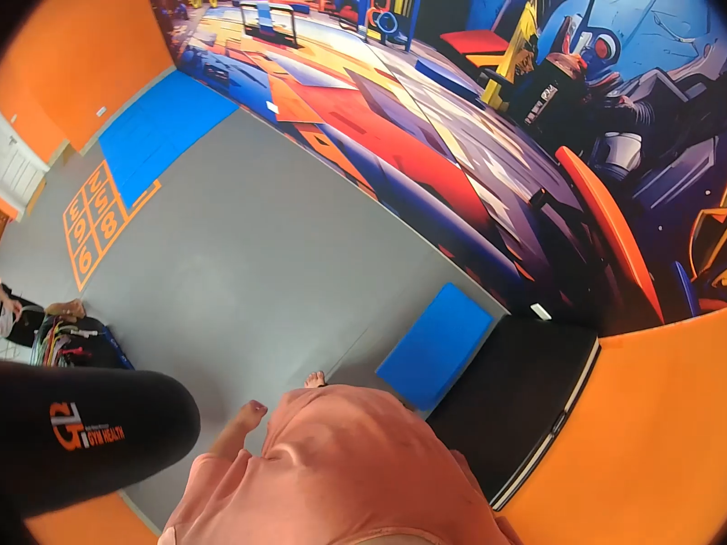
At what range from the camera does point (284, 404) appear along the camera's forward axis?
2.039 ft

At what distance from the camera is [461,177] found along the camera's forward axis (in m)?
1.037

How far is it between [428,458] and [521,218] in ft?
3.120

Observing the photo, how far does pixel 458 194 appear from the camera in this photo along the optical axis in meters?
1.131

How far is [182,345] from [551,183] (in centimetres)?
197.1

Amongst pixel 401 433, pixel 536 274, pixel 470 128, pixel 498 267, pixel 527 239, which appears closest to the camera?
pixel 401 433

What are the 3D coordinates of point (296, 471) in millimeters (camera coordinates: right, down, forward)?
(-73, 211, 236)

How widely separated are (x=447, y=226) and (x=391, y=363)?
74.8 cm

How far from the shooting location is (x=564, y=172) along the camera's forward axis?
65.8cm

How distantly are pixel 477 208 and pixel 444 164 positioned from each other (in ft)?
0.775

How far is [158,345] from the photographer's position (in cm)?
130.2

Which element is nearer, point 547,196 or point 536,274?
point 547,196

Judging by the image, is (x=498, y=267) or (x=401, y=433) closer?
(x=401, y=433)

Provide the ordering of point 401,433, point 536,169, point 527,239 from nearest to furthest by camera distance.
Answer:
point 401,433
point 536,169
point 527,239

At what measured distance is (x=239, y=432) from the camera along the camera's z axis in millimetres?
509

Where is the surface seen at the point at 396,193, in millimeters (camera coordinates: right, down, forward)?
(183, -438, 1505)

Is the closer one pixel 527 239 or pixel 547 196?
pixel 547 196

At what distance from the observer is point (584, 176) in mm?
595

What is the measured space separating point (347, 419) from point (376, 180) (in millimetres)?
1354

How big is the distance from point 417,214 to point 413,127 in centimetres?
59.3

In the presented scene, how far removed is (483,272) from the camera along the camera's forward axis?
4.707 ft

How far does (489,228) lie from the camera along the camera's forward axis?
3.799ft

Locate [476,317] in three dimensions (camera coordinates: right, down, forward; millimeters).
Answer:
(653, 257, 1506)
